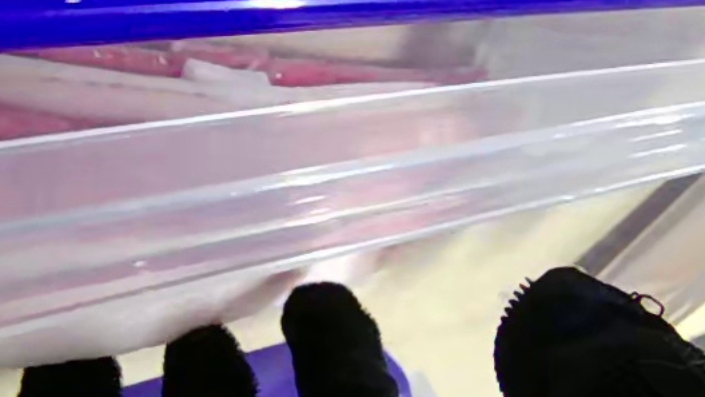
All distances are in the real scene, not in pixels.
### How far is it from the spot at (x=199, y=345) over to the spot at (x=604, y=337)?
2.7 in

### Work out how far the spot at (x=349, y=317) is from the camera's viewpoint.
4.8 in

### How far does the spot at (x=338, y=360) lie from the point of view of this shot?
4.6 in

